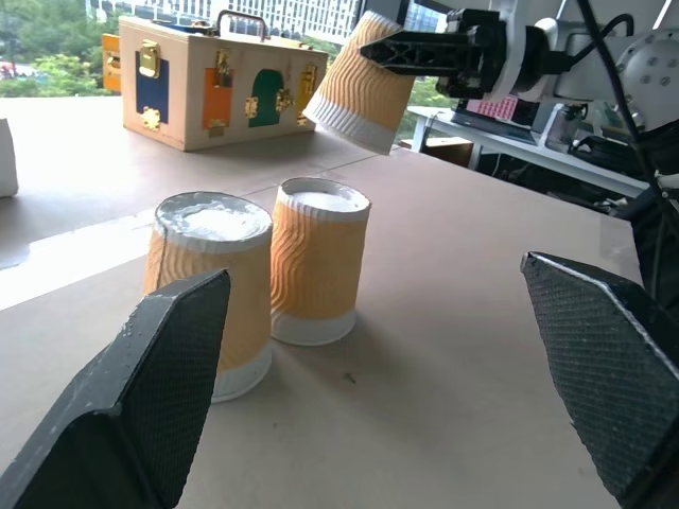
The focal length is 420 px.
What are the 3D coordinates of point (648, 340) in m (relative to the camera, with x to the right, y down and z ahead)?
(0.045, 0.012, 0.061)

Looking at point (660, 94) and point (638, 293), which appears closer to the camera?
point (638, 293)

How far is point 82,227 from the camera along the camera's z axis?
1.047 feet

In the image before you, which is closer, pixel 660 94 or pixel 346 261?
pixel 346 261

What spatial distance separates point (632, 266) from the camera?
47.9cm

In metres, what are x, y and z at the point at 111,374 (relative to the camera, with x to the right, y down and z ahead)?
(-0.033, 0.017, 0.060)

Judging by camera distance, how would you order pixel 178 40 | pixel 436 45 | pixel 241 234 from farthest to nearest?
pixel 178 40
pixel 436 45
pixel 241 234

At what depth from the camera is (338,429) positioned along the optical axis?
0.671 feet

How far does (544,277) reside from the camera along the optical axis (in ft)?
0.299

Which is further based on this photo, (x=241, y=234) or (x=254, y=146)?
(x=254, y=146)

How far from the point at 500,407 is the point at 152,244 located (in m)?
0.205

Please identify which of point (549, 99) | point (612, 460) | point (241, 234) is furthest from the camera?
point (549, 99)

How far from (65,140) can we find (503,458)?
20.56 inches

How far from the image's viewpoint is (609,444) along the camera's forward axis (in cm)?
7.0

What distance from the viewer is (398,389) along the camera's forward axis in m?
0.238

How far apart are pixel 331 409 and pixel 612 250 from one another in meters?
0.460

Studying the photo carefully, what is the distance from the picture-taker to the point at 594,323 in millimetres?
73

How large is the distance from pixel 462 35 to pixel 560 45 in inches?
3.25

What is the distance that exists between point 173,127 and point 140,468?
0.512 m

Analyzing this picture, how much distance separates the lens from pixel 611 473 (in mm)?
69

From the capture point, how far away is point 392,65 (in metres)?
0.290

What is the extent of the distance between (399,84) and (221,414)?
0.247 metres

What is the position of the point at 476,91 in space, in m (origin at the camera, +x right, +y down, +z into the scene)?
(0.100, -0.123, 0.309)
